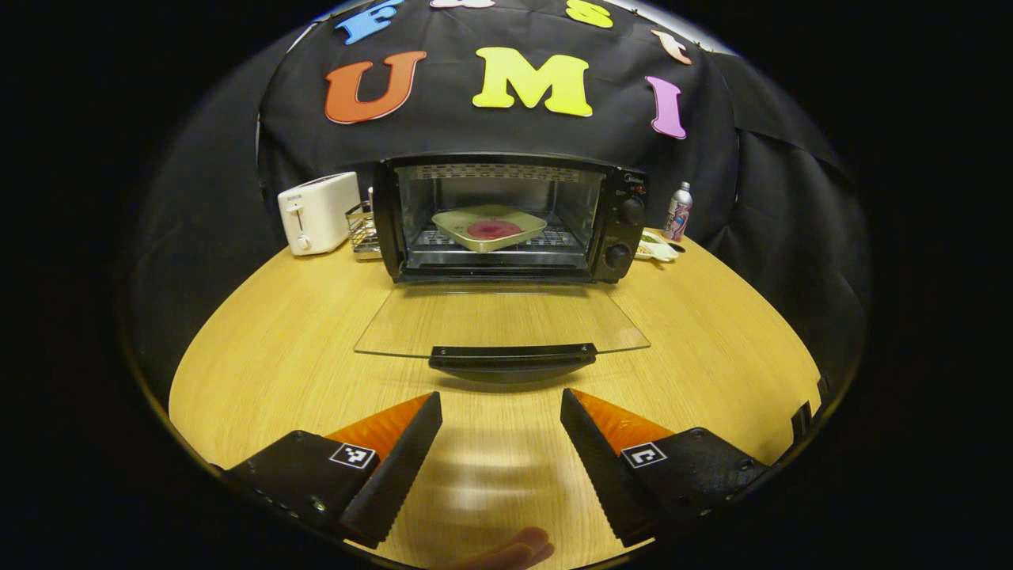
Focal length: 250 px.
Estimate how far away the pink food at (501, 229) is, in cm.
36.1
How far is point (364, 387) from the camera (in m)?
0.196
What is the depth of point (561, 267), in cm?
33.3
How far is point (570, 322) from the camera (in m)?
0.294
